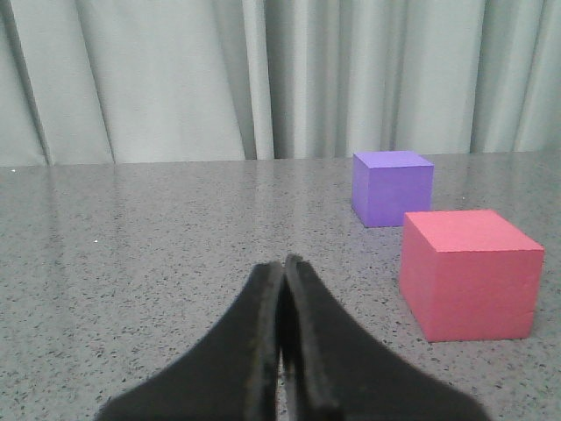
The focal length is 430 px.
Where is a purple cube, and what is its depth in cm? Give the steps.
Location: (392, 181)
Opposite edges: (352, 189), (431, 189)
Size in pixels = 431 - 352 = 79 px
True size ≈ 7.9 cm
Distance from the camera = focal length · true size / size in pixels = 430 · 7.9 / 79 = 43.0 cm
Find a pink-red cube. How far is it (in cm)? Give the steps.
Location: (470, 274)
Opposite edges: (399, 277), (540, 273)
Size in pixels = √((540 - 399)² + (277 - 273)²) = 141 px
True size ≈ 8.5 cm
Distance from the camera = focal length · true size / size in pixels = 430 · 8.5 / 141 = 25.9 cm
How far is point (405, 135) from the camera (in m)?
0.692
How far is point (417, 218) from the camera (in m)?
0.280
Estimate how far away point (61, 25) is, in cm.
58.0
